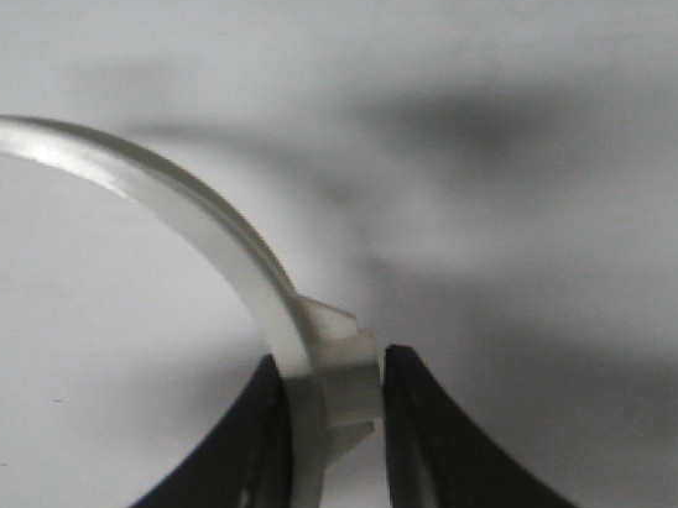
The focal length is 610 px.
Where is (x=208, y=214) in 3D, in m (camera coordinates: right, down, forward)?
(-0.022, -0.007, 0.102)

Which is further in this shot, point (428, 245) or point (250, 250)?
point (428, 245)

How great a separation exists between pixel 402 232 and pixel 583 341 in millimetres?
58

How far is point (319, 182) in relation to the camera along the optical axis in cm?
16.6

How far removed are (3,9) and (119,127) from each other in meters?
0.044

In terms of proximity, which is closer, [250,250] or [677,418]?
[250,250]

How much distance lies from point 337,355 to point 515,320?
0.076 metres

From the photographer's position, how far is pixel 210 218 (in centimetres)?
10.2

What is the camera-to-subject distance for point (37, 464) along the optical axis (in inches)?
6.76

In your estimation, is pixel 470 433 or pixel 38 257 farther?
pixel 38 257

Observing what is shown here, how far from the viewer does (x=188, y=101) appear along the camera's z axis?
0.537 ft

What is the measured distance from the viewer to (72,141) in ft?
0.337

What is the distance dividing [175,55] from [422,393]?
0.378 ft

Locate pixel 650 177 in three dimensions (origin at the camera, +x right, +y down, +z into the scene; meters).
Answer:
(0.083, -0.021, 0.165)

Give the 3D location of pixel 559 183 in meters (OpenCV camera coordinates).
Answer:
(0.060, -0.019, 0.165)

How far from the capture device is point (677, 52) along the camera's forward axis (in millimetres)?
161

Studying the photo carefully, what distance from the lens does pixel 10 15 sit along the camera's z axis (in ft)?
0.532

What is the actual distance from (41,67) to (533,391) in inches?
6.35

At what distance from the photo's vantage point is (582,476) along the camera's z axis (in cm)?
17.5

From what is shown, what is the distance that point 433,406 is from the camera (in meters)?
0.092

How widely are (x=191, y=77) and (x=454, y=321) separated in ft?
0.322
